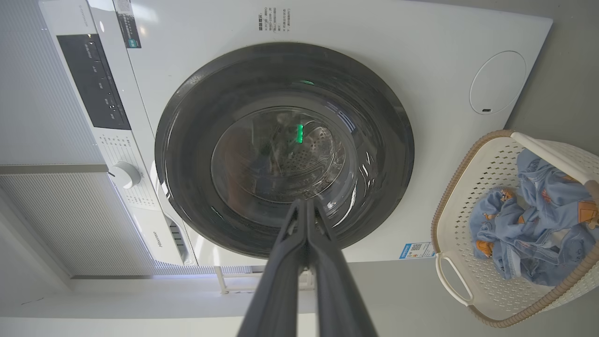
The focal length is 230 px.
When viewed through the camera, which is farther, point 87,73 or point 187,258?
point 187,258

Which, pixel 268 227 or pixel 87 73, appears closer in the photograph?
pixel 87 73

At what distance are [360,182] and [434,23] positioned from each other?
27.4 centimetres

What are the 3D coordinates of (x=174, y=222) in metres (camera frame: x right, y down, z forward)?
(-0.276, 0.120, 0.510)

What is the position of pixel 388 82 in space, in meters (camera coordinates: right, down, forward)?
(0.142, -0.135, 0.355)

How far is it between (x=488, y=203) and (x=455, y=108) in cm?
17.7

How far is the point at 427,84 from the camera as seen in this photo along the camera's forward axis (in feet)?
1.18

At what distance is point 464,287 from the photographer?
392 millimetres

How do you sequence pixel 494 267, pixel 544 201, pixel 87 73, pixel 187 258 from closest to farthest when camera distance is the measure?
pixel 544 201
pixel 87 73
pixel 494 267
pixel 187 258

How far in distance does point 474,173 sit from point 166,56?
1.722ft

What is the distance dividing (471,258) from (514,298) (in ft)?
0.27

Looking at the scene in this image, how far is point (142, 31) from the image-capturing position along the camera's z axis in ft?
0.97

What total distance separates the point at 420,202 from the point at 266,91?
0.41 metres

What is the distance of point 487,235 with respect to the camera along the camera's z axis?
38.7 cm

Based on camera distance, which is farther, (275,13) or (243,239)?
(243,239)

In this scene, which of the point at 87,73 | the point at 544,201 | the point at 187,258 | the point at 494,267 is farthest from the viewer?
the point at 187,258

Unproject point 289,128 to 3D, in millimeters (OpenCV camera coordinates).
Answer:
(-14, -73, 422)

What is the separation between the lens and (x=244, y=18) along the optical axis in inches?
11.66

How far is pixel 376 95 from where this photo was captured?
32.3 centimetres

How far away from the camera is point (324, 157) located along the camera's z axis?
1.521ft

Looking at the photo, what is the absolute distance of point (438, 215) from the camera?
0.46m

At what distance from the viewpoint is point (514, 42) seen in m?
0.33

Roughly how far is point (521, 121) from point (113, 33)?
26.16 inches
